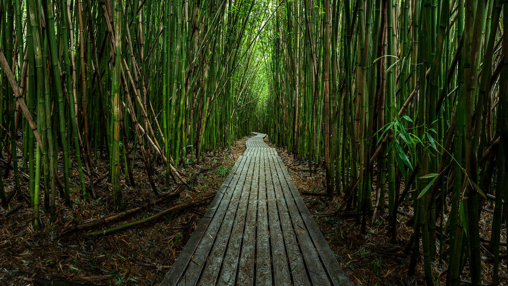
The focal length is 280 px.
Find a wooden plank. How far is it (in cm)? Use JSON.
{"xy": [229, 228], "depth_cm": 342.8}
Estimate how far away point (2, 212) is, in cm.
278.1
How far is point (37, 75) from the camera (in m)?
2.604
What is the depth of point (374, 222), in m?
3.171
